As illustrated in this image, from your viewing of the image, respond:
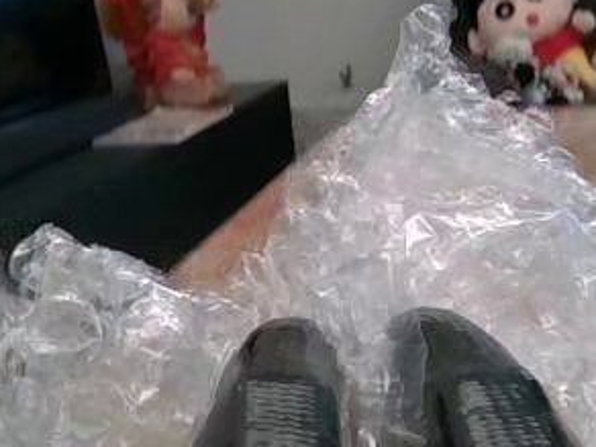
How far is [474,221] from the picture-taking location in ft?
0.42

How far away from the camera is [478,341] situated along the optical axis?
8.4cm

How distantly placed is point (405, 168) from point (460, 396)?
0.218 ft

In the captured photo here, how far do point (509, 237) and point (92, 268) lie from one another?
6.4 centimetres

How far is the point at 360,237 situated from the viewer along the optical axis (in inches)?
4.79

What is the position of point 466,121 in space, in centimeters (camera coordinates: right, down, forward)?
(2.9, -1.8, 14.4)

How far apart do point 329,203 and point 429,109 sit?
0.03m

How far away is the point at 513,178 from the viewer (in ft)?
0.45

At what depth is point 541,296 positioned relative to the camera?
0.12m

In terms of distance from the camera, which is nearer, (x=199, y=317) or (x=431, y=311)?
(x=431, y=311)

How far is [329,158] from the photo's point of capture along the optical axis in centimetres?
14.0

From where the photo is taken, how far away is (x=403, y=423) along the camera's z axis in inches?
3.28

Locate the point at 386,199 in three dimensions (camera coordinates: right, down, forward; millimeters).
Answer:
(14, -4, 128)

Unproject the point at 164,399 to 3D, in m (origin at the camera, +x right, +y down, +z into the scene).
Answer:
(-0.019, 0.024, 0.113)

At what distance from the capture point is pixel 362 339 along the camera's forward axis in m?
0.10

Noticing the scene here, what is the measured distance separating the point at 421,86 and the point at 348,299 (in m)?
0.05

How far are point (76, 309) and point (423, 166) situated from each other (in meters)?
0.06

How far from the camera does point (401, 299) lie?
112mm

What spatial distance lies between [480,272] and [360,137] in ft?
0.11
